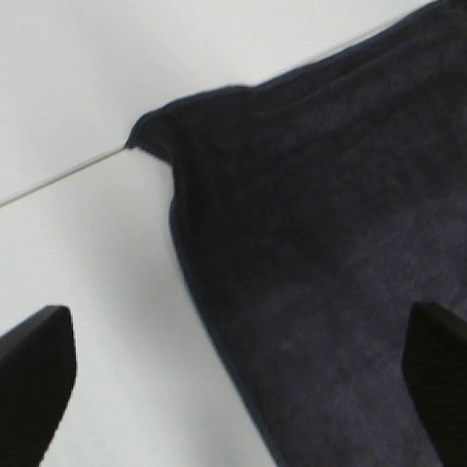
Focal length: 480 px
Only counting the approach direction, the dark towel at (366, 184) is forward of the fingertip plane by 22.3 centimetres.
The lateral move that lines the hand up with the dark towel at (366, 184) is 9.3 centimetres to the right.
